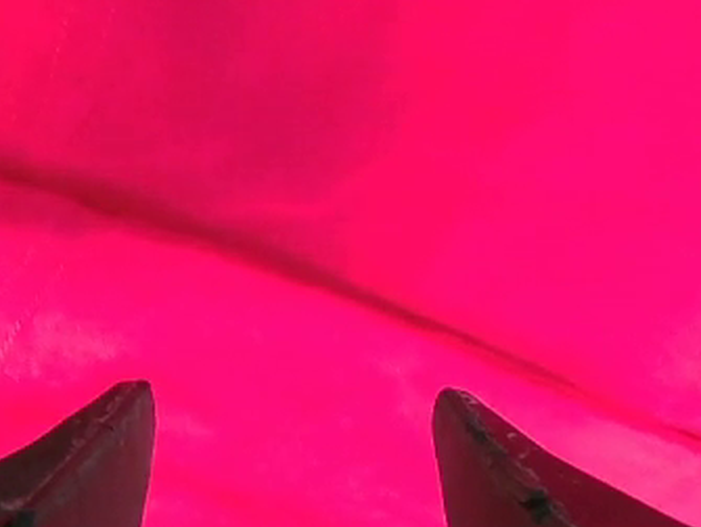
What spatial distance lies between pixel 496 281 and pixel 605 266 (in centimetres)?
2.6

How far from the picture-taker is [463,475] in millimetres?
131

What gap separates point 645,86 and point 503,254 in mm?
43

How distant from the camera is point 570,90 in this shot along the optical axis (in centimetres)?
16.3

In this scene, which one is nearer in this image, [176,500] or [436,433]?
[436,433]

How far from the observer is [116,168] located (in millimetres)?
149

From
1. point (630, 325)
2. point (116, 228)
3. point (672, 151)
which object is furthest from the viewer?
point (630, 325)

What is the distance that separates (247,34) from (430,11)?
33 millimetres

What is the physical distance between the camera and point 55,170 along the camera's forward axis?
0.480 ft

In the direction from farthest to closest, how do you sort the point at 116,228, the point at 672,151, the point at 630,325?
the point at 630,325
the point at 672,151
the point at 116,228

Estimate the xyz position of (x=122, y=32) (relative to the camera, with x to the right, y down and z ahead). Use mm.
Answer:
(-39, -39, 138)

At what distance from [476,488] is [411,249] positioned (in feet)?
0.204

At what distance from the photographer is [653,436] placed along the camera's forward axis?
213mm

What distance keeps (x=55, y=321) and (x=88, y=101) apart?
1.82 inches

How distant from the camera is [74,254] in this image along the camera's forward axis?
152 millimetres

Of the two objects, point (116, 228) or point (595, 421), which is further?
point (595, 421)

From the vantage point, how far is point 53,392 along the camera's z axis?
0.170 m

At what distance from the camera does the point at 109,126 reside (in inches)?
5.71

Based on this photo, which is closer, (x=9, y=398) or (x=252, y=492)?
(x=9, y=398)

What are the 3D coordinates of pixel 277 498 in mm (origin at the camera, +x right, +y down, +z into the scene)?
(-18, 59, 200)

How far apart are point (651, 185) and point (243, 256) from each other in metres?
0.088

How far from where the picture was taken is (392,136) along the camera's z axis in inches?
6.31

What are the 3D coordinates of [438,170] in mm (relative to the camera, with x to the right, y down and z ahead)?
(17, -19, 166)
